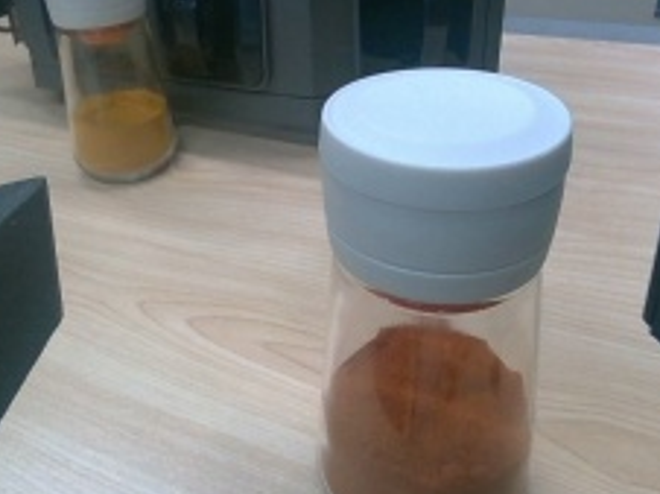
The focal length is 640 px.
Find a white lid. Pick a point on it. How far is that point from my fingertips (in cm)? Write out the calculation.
Where the fingertips would meet: at (344, 196), depth ~ 11.2 cm
White lid: at (442, 135), depth ~ 14.1 cm
Forward = object depth - fingertip depth = 14.1 - 11.2 = 2.9 cm
Right of the fingertips ~ 2.4 cm
Down from the fingertips ~ -1.2 cm
Total distance = sqrt(forward**2 + right**2 + down**2) = sqrt(2.9**2 + 2.4**2 + (-1.2)**2) = 4.0 cm
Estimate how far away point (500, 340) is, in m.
0.156
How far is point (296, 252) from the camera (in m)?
0.346
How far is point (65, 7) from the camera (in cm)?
37.9
